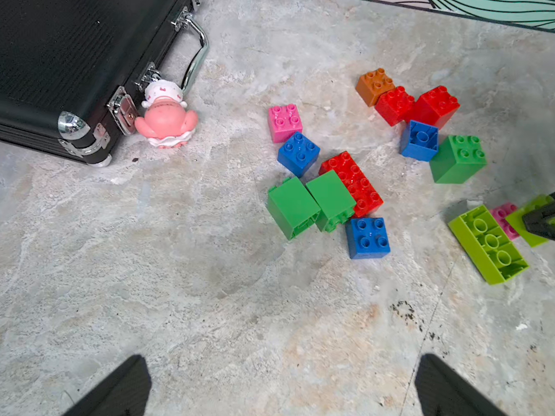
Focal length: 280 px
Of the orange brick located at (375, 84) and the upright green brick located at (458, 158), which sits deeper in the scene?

the orange brick

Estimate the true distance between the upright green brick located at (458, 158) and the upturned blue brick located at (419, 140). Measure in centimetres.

4.3 centimetres

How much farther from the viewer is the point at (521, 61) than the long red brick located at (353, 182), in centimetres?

12.0 centimetres

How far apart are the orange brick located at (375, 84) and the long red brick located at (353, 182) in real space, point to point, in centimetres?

13.1 centimetres

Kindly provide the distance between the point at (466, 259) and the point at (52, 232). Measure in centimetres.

39.1 centimetres

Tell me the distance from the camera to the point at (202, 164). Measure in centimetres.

29.7 centimetres

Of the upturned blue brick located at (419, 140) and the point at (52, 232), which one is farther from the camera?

the upturned blue brick located at (419, 140)

